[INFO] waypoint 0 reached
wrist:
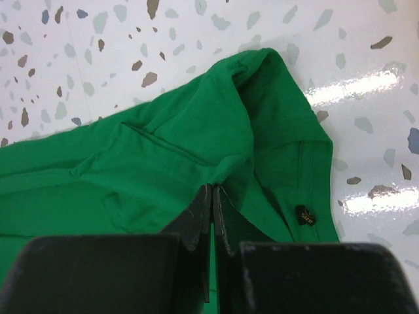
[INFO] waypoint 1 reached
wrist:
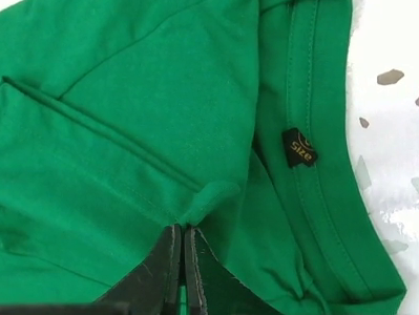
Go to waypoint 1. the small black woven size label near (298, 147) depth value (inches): 7.5
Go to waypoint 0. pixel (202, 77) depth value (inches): 9.1
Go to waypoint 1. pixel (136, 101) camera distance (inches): 8.4
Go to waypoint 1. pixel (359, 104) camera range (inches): 7.4
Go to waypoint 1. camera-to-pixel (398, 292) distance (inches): 7.3
